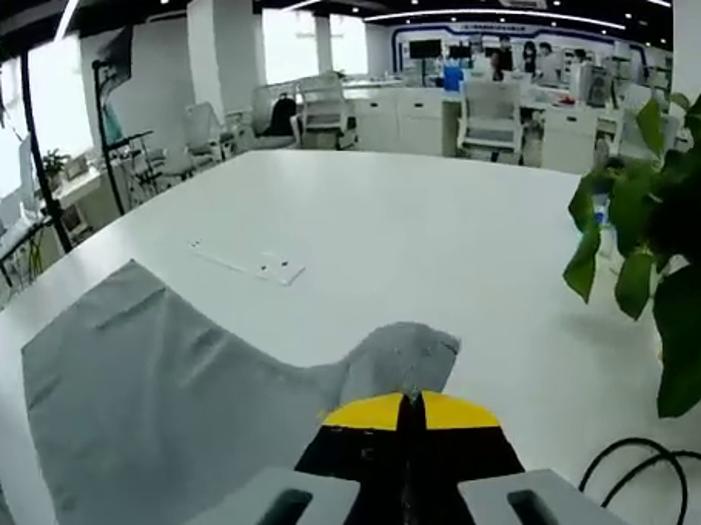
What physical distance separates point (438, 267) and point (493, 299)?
0.096 meters

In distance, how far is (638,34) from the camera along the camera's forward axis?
3.177 metres

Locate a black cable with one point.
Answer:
(684, 501)

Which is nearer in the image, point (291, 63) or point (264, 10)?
point (264, 10)

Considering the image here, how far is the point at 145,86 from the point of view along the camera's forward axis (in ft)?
11.516

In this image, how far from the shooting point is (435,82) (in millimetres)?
5057

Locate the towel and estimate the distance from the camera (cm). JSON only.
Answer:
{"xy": [156, 413], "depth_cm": 28.2}

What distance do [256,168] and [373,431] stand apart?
101.1 cm

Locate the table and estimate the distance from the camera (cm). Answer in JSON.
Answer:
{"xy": [402, 244], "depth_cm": 49.9}

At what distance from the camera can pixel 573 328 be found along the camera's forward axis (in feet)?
0.987

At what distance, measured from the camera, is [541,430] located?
21.9cm

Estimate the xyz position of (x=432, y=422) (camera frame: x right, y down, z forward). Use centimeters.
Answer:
(2.3, 4.9, 8.7)

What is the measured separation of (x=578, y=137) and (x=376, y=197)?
204.3 cm

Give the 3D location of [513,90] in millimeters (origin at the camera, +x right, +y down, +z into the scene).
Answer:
(1160, -1279, 1927)

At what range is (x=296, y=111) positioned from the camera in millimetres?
2677

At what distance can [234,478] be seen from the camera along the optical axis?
8.87 inches

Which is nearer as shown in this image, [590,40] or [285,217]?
[285,217]

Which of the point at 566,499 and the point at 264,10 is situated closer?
the point at 566,499

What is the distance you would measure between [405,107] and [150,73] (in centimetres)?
390.9

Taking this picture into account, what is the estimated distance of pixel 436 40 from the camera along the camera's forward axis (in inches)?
171.53
